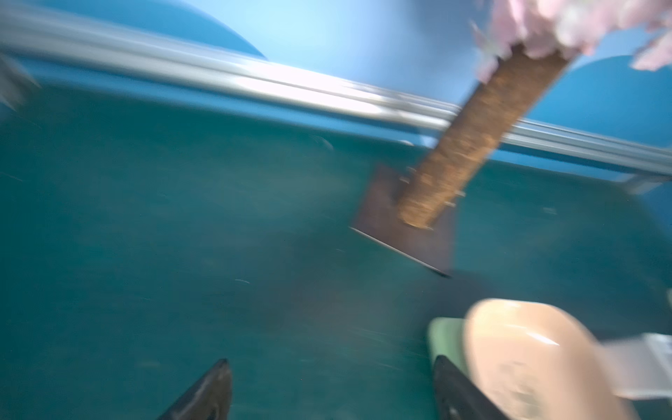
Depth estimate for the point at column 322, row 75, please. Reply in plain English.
0.34 m from the camera.
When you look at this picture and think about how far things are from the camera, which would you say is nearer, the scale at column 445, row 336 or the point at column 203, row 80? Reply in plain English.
That would be the scale at column 445, row 336.
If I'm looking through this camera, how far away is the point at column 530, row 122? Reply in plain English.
Maybe 0.38 m.
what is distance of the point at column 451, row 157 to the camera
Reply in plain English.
It's about 0.25 m away.
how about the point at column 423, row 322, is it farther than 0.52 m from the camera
no
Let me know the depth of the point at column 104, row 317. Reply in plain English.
Depth: 0.22 m.
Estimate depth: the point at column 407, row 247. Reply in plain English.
The depth is 0.31 m.
